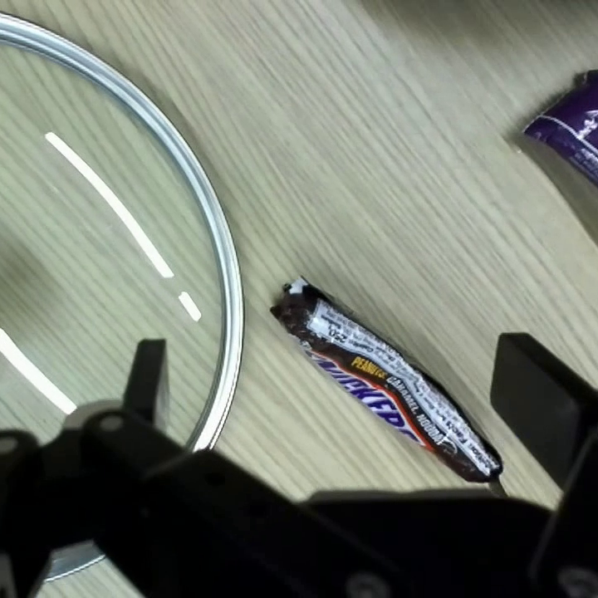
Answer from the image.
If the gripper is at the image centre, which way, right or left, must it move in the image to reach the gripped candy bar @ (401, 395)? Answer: right
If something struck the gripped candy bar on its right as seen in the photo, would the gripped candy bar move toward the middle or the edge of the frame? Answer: the middle
